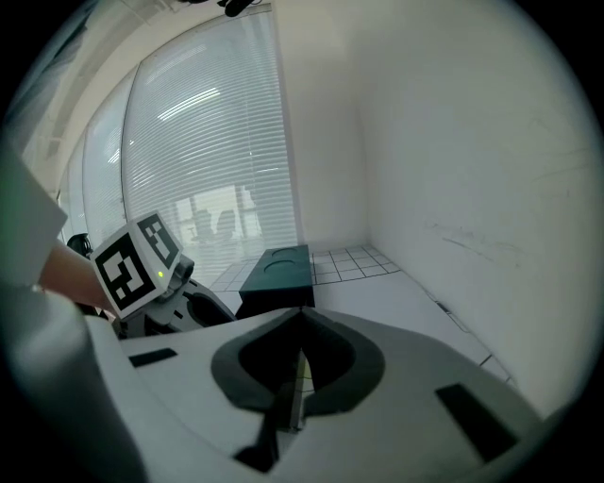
From the camera, how far is the spot at pixel 357,180? -> 50.2 cm
From the camera, how far is the spot at pixel 432,224? -> 23.3 cm
From the camera, how far is the spot at pixel 347,270? -> 40.5 cm
From the camera, how far is the spot at pixel 339,241? -> 56.4 cm
From the camera, how far is the spot at pixel 214,196? -> 53.4 cm
From the camera, how far is the spot at pixel 424,212? -> 25.3 cm
Please estimate how far the spot at pixel 339,241 lies from the spot at pixel 347,270. -> 17.9 cm
